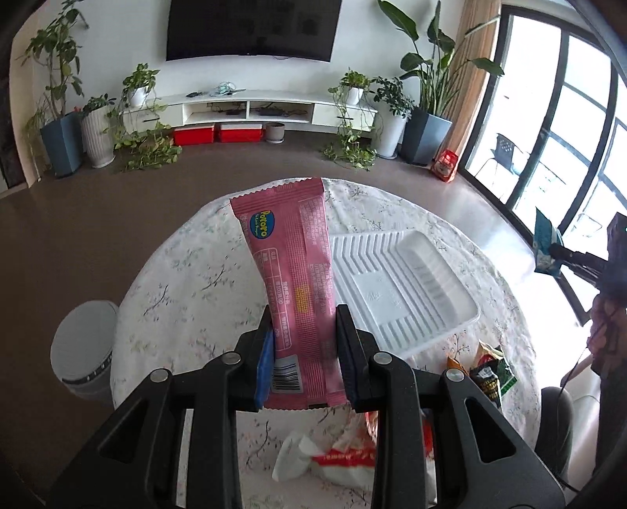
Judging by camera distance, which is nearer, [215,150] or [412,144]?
[215,150]

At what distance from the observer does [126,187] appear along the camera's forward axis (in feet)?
3.940

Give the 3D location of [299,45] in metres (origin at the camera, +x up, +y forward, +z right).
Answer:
(1.609, 1.384, -0.047)

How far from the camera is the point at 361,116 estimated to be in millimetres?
1654

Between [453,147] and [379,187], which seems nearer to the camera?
[379,187]

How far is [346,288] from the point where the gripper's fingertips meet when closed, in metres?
0.186

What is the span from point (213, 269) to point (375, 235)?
0.237 meters

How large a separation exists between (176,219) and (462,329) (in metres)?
1.193

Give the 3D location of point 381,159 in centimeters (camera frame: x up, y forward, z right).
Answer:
(81.9, 196.2, 67.3)

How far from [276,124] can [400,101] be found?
1042 millimetres

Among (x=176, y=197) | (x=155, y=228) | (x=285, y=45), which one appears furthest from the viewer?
(x=285, y=45)

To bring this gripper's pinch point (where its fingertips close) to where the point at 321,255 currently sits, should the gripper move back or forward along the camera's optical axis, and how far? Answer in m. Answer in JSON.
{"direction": "back", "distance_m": 0.030}

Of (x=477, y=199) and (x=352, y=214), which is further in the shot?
(x=477, y=199)

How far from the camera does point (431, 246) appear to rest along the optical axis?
372 millimetres

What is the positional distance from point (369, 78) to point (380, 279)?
2114 millimetres

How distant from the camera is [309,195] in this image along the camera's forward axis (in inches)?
3.93

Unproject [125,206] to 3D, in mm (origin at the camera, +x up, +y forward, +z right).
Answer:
(260, 1087, -1022)

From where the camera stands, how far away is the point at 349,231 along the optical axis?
1.310ft

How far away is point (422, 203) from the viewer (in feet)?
5.002

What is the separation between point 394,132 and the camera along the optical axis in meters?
1.794

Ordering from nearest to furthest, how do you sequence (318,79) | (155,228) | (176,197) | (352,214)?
(352,214)
(155,228)
(176,197)
(318,79)

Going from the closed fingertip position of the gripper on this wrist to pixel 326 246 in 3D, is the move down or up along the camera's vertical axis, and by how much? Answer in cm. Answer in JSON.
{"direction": "up", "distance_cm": 3.7}

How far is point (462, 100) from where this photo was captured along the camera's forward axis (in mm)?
1662

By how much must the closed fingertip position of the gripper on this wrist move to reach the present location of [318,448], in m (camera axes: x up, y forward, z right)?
(-0.147, 0.038, 0.012)

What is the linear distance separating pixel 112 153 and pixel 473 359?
89.72 inches

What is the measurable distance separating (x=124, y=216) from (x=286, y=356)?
53.43 inches

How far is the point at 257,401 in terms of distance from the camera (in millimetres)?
62
